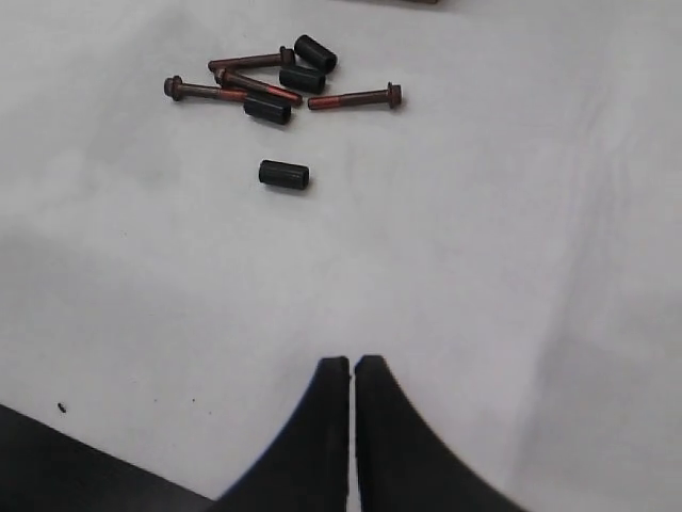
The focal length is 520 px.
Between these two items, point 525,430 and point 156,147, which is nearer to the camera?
point 525,430

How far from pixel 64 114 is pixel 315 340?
296mm

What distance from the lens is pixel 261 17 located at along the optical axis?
46.6 cm

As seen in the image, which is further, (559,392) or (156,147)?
(156,147)

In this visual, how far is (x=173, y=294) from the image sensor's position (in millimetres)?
366

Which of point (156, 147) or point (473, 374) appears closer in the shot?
point (473, 374)

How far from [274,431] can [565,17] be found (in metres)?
0.382

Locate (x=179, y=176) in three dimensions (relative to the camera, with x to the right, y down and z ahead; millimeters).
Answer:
(-129, -44, 407)

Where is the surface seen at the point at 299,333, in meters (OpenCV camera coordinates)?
(-0.031, 0.066, 0.344)

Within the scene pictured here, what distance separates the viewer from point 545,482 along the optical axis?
11.58 inches

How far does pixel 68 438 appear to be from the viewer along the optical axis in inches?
13.17

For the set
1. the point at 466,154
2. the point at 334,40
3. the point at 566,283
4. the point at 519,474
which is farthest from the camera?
the point at 334,40

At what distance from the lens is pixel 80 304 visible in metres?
0.372

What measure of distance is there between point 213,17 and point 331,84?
138 mm

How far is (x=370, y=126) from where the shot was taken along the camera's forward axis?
0.404 meters

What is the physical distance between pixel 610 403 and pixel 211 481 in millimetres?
238

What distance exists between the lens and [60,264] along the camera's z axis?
1.272 feet

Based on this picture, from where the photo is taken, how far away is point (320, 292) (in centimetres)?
35.4

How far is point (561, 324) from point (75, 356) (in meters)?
0.319

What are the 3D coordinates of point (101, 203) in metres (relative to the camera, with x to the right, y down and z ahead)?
(-0.188, -0.023, 0.405)

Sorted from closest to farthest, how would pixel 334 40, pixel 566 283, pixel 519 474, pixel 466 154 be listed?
pixel 519 474
pixel 566 283
pixel 466 154
pixel 334 40

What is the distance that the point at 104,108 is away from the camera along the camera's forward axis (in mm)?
444

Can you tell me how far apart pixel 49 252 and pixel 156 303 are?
0.099m
